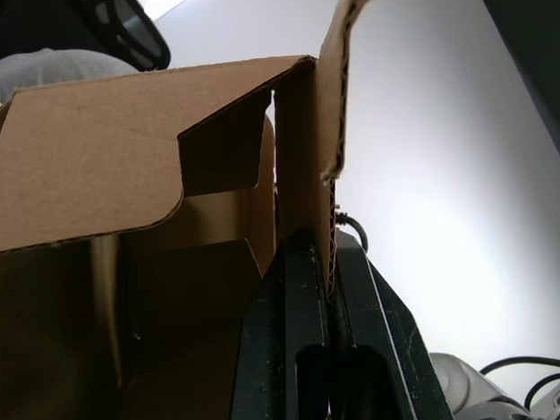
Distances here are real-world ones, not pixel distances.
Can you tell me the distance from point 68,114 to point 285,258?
0.053 m

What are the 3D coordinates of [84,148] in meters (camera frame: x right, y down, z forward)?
(-0.038, -0.012, 0.067)

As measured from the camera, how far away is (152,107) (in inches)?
2.82

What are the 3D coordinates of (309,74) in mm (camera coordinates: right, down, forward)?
(6, -26, 68)

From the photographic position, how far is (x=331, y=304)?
2.70 inches

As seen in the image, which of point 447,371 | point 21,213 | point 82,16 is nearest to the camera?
point 21,213

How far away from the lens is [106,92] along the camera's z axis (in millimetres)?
73

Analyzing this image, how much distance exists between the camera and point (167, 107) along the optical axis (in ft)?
0.234

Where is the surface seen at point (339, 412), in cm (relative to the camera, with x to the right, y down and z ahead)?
(1.1, 3.8, 6.6)

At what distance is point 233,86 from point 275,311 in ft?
0.152

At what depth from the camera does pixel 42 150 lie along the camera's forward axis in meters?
0.067

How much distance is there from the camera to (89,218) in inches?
2.41

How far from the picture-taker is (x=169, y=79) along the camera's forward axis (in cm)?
7.5

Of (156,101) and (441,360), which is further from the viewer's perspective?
(441,360)

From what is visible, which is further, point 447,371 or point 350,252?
point 447,371

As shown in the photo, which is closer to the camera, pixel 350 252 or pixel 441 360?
pixel 350 252

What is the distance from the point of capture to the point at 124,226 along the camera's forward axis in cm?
6.1

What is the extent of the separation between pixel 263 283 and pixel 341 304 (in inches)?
0.65

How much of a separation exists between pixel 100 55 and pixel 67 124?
79.7cm

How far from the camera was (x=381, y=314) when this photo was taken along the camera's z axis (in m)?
0.064

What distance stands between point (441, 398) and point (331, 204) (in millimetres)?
37

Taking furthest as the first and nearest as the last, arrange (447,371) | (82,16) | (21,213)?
(82,16) → (447,371) → (21,213)
